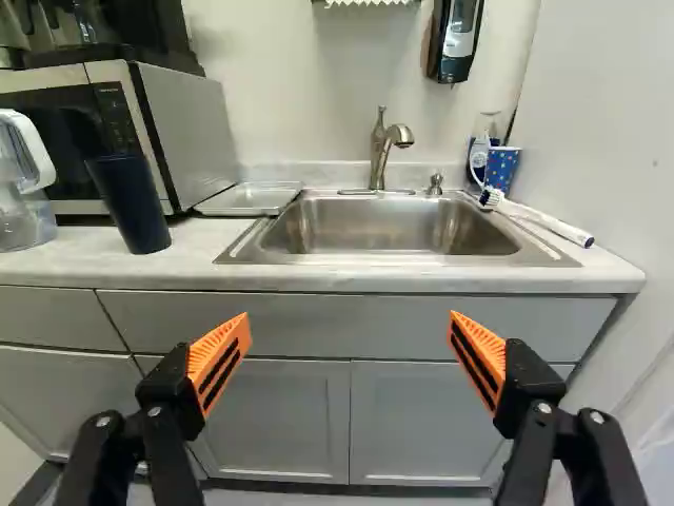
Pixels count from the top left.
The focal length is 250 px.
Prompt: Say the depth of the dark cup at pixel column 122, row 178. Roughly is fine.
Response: 41cm.

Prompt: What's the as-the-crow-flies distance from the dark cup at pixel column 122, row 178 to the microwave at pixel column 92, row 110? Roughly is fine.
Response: 22cm.

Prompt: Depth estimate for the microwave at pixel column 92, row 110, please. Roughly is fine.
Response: 47cm.

